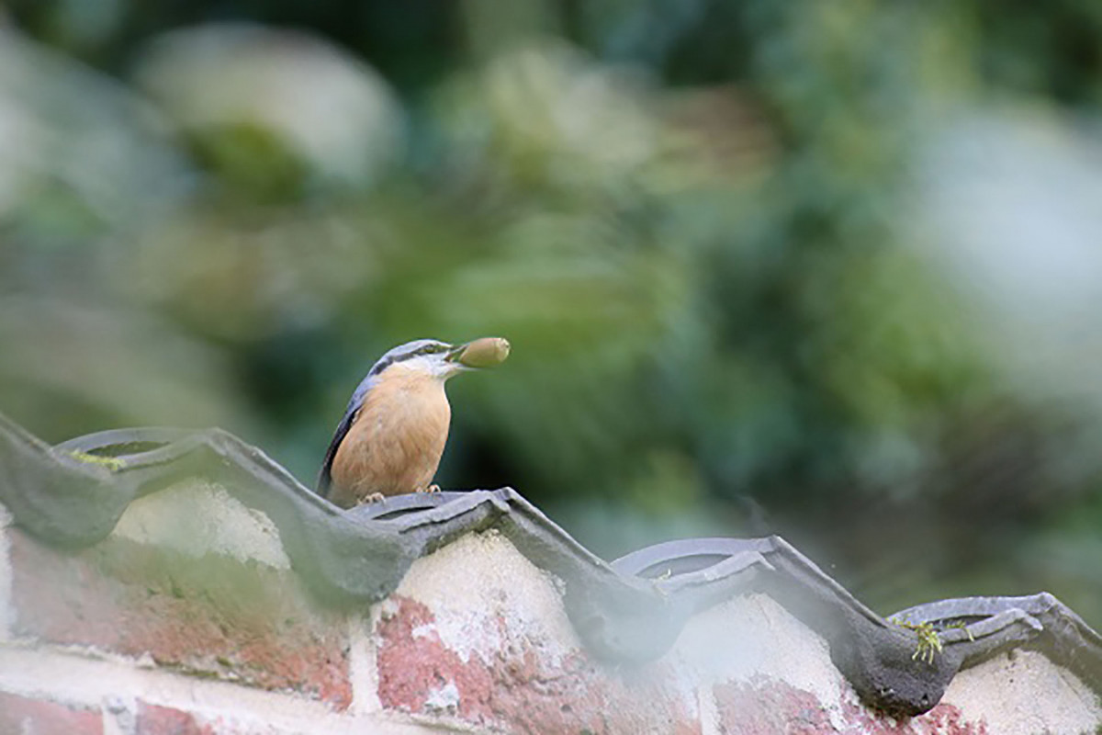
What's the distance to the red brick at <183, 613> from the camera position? The z-distance from the camera to the red brick at <183, 613> is 55.3 in.
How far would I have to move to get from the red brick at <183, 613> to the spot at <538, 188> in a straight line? The Euclidean distance from the red brick at <183, 613> to the spot at <538, 188> measures 20.5 in.
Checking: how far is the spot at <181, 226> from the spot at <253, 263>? The Euclidean distance from the spot at <181, 226> to the spot at <253, 263> measures 1.4 in.
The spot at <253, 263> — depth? The spot at <253, 263> is at a depth of 36.0 in.
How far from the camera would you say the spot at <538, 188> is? Looking through the camera, the spot at <538, 188> is about 38.9 in away.
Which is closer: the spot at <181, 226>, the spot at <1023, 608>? When the spot at <181, 226> and the spot at <1023, 608> are compared by distance to the camera, the closer is the spot at <181, 226>.
